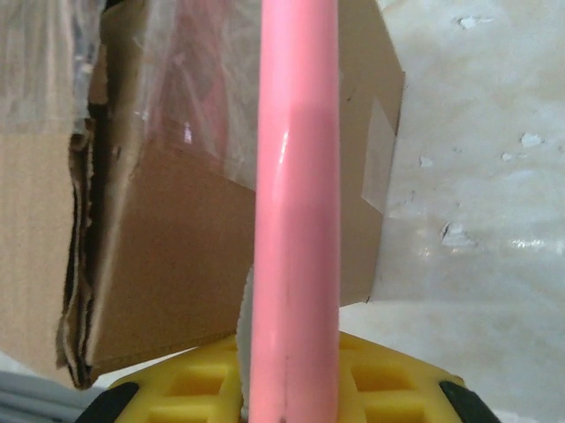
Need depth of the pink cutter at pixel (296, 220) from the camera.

Roughly 0.052 metres.

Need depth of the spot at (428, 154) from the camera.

Roughly 0.187 metres.

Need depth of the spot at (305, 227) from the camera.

Roughly 0.052 metres.

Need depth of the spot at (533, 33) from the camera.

Roughly 0.170 metres.

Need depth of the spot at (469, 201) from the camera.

Roughly 0.175 metres.

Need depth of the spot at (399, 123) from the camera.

Roughly 0.196 metres.

